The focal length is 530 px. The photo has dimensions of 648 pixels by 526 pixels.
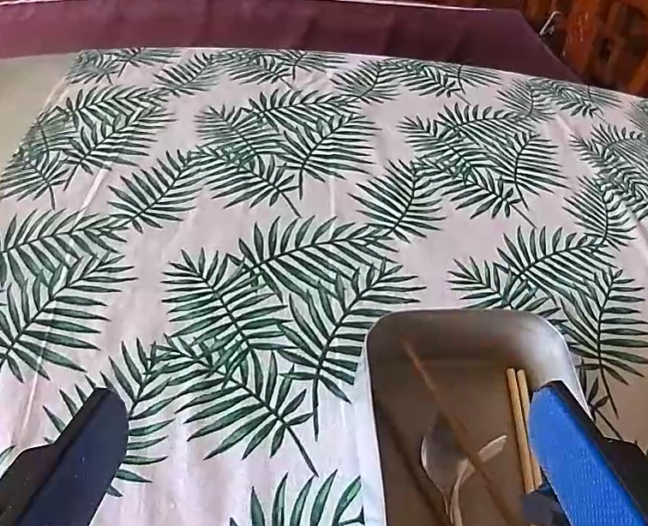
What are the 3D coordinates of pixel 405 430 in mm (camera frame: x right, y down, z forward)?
(48, 98, 296)

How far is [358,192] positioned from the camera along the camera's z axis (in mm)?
445

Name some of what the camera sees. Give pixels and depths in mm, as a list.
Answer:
- palm-leaf tablecloth [246,177]: 444 mm

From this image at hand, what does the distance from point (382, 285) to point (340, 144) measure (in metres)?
0.175

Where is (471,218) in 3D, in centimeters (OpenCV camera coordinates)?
(12.6, -3.8, 43.8)

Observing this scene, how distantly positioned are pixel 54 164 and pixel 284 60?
30.8 centimetres

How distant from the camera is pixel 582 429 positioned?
0.093 m

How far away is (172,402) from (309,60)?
1.528 feet

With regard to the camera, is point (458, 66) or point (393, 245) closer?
point (393, 245)

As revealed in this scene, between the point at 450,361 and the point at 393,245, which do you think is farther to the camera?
the point at 393,245

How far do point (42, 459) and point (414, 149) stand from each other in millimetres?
464

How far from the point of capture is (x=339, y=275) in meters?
0.378

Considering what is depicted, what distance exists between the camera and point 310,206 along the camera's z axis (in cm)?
42.7

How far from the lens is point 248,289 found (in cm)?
35.9

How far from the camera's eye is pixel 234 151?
0.467m

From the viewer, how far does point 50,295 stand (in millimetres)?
333

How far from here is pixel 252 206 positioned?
1.378ft

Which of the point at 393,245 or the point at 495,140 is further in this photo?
the point at 495,140
